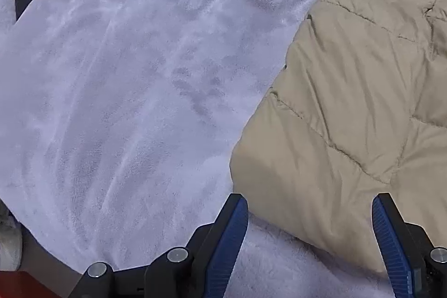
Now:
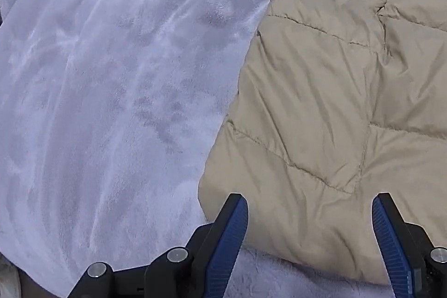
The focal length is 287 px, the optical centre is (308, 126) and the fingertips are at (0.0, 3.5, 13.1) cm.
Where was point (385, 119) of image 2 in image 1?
[427, 114]
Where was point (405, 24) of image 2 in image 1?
out of view
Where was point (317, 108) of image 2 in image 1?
[363, 93]
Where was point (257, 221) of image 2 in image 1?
[290, 199]
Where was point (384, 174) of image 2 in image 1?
[422, 168]
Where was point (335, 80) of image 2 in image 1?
[381, 70]
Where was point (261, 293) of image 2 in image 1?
[277, 280]
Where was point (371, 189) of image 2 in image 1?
[406, 182]
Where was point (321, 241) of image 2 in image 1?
[352, 229]
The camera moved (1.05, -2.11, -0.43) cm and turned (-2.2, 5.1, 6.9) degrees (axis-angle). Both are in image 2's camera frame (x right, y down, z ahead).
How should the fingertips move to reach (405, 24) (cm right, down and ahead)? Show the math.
In image 1: out of view, so can't triangulate
Depth by eye: about 23.1 cm
Right of the camera: about 8.5 cm
Down from the camera: about -8.9 cm
Offset = (right, down, depth) - fingertips = (8.5, -8.9, 23.1) - (0.0, 3.5, 13.1) = (8.5, -12.4, 10.0) cm
Is that point where the fingertips would close? no
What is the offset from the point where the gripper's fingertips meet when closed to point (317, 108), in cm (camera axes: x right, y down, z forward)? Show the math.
In image 1: (363, 93)
Lens distortion: small
Without the rotation = (363, 93) rotated by (2.2, -5.1, -6.9) degrees = (332, 77)
Shift in y = 77 - 108 = -31 px
Pixels from centre = 77 - 126 = -49 px
Depth = (focal length * move down - pixels from centre * move ahead) / shift = (287 * (-2.11) - (-49) * (-0.43)) / (-31) = (-605.57 - 21.07) / (-31) = -626.64 / (-31) = 20.2 cm
Right of the camera = (x - centre x) * depth / focal length = (317 - 308) * 20.2 / 287 = 0.6 cm
Down from the camera = (y - centre y) * depth / focal length = (108 - 126) * 20.2 / 287 = -1.3 cm
Offset = (right, down, depth) - fingertips = (0.6, -1.3, 20.2) - (0.0, 3.5, 13.1) = (0.6, -4.8, 7.1) cm
Is that point where the fingertips would close? no
